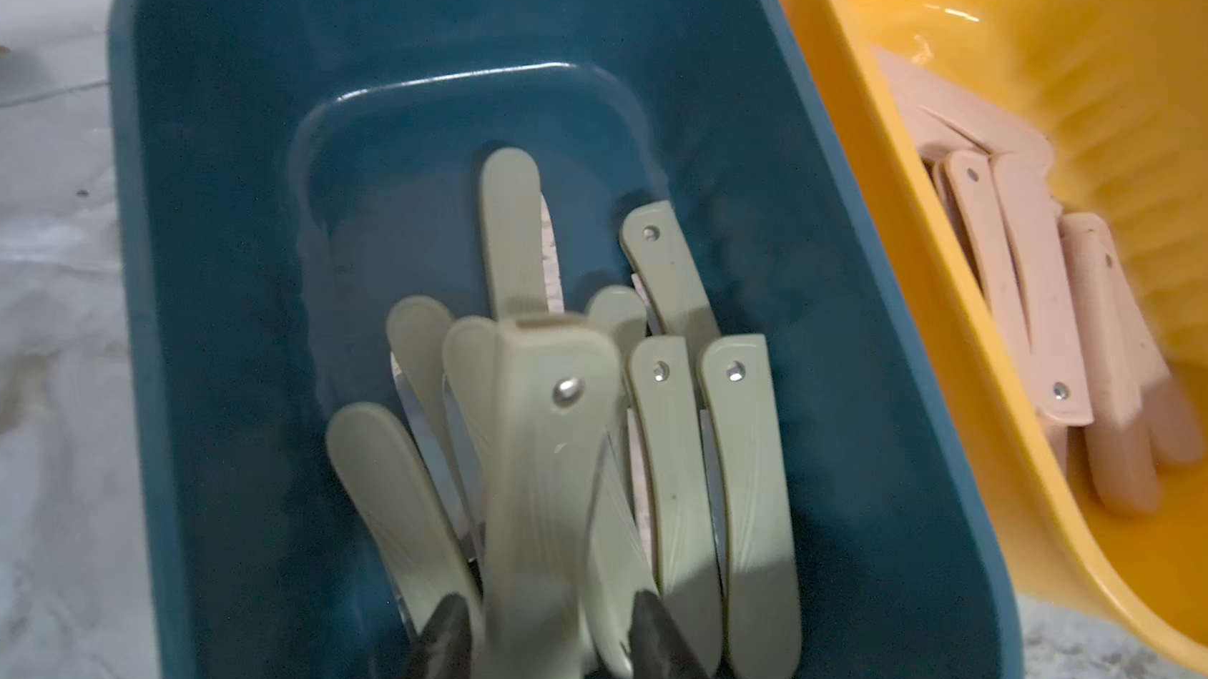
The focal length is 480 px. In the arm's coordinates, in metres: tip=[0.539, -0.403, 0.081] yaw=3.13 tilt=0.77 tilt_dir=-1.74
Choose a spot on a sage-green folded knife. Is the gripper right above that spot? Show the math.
Sage-green folded knife: pixel (545, 479)
Spot straight below the gripper: (545, 603)
Error right in the picture ≈ -0.001 m
Error up in the picture ≈ 0.024 m
Picture right, in the arm's axes = (cos(yaw), sin(yaw)) = (cos(3.13), sin(3.13)) = (-1.000, 0.012)
Picture up, in the arm's axes = (-sin(yaw), cos(yaw)) = (-0.012, -1.000)
Move = error right * picture right + error up * picture up = -0.001 * (-1.000, 0.012) + 0.024 * (-0.012, -1.000) = (0.001, -0.024) m
New position = tip + move = (0.539, -0.403) + (0.001, -0.024) = (0.540, -0.427) m
Length of the move = sqrt(0.001^2 + (-0.024)^2) = 0.024 m
Lined up (within 0.02 m)? 0.024 >= 0.02, so no
